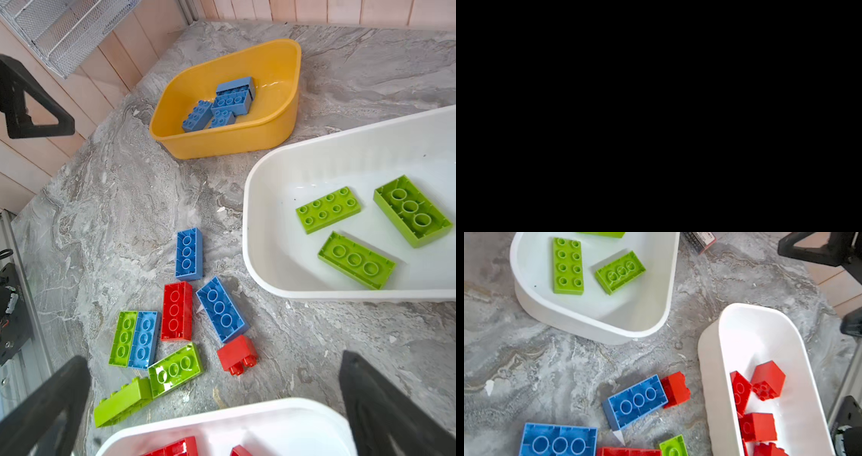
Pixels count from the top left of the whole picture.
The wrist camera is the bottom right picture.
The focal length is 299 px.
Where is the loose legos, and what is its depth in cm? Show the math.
Location: (557, 445)
Endpoints: (520, 443), (595, 448)
Span in the image = √((595 - 520)² + (448 - 443)²) = 75 px
Actual span ≈ 6.6 cm
Depth = focal length × actual span / span in the image = 299 × 6.6 / 75 = 26.3 cm
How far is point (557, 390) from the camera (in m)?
0.30
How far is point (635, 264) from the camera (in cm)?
39.8
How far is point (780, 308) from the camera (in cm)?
56.1
